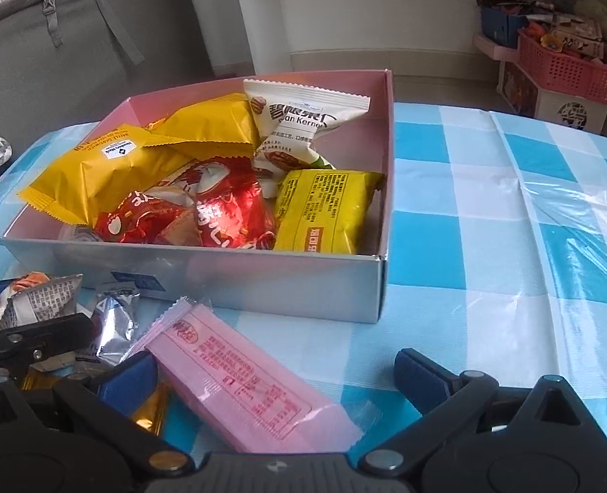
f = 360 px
- Between the pink wafer packet @ (249, 376) and the box @ (278, 283), which is at greater depth?
- The box is deeper.
- The gold packet @ (150, 414) is less than 30 centimeters from camera, true? Return a boolean.
- True
- Which has more distance from the camera: the surface at (516, 62) or the surface at (382, 133)?
- The surface at (516, 62) is further.
- How far off is the surface at (464, 96) from the gold packet @ (150, 414)? No need to be exact.
- Close to 116 centimeters.
- Which one's nearer, the silver foil packet @ (113, 322) or the grey sofa @ (32, 62)?
- That would be the silver foil packet.
- I need to know which is nearer the camera, the surface at (463, 183) or the surface at (166, 114).
- The surface at (463, 183) is closer.
- Which has the larger distance to the camera, the surface at (484, 289) or the surface at (464, 96)?
- Farther: the surface at (464, 96)
- How far away does the surface at (235, 276) sit from the point where this was shot? No need to be exact.
- I'd say 16 centimeters.
